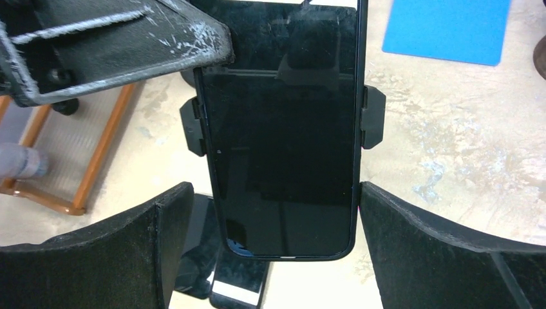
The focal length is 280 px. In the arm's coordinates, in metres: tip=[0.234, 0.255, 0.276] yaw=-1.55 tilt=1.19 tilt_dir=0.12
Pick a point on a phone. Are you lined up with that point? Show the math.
Phone: at (281, 99)
Going straight down, the gripper lands at: (275, 187)
Gap right in the picture ≈ 0.012 m
Gap up in the picture ≈ 0.034 m
Picture right, in the arm's axes = (cos(yaw), sin(yaw)) = (cos(-1.55), sin(-1.55)) = (0.021, -1.000)
Picture up, in the arm's axes = (-sin(yaw), cos(yaw)) = (1.000, 0.021)
Move = gap right * picture right + gap up * picture up = 0.012 * (0.021, -1.000) + 0.034 * (1.000, 0.021) = (0.034, -0.011) m
Target = tip + move = (0.234, 0.255) + (0.034, -0.011) = (0.268, 0.244) m
Distance to move = sqrt(0.034^2 + (-0.011)^2) = 0.036 m
Lined up (within 0.02 m)? 0.036 >= 0.02, so no
